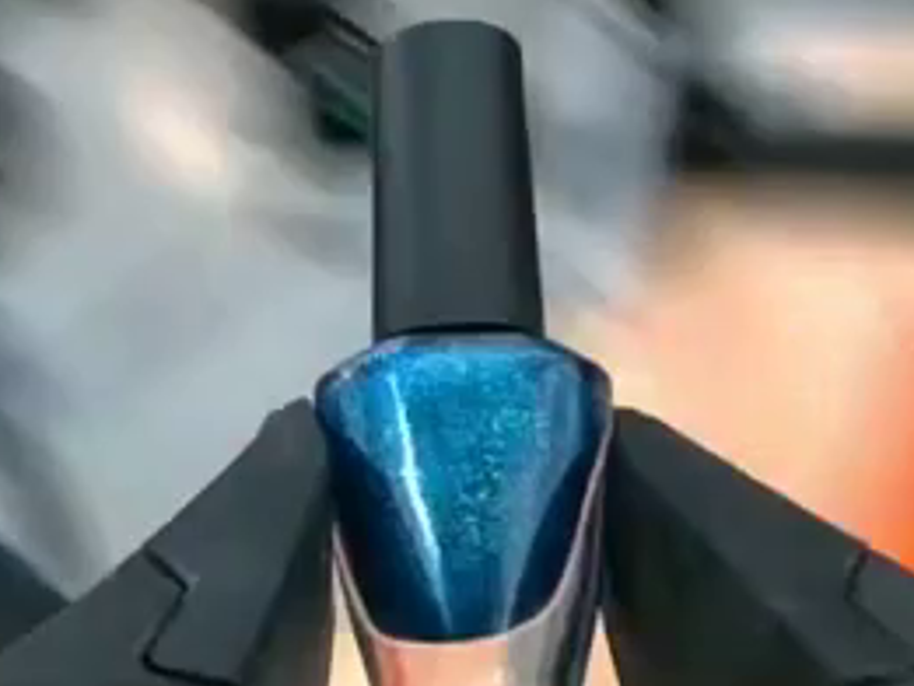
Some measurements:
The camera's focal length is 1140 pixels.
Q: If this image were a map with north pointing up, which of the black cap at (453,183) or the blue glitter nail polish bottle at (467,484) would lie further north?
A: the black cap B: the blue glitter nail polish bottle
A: A
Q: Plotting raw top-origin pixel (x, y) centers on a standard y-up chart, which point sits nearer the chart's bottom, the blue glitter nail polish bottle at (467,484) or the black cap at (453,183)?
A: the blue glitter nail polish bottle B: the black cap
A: B
